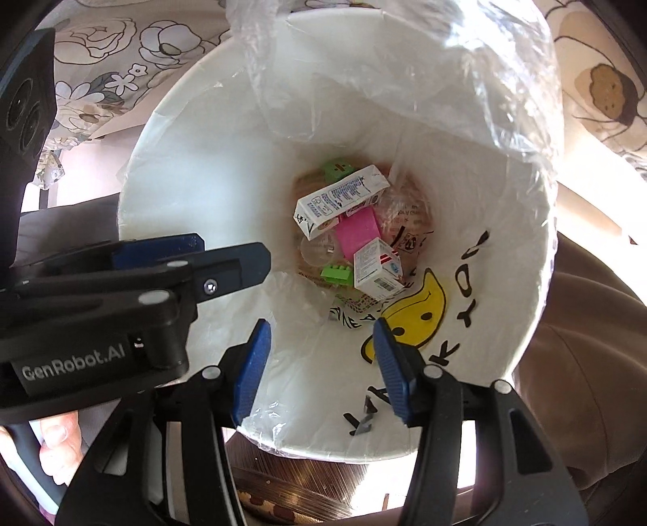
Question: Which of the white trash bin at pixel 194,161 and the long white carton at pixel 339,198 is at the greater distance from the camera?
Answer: the long white carton

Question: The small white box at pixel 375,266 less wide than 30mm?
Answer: no

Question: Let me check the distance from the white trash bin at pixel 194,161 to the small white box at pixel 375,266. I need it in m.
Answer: 0.21m

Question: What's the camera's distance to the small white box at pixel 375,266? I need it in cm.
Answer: 27cm

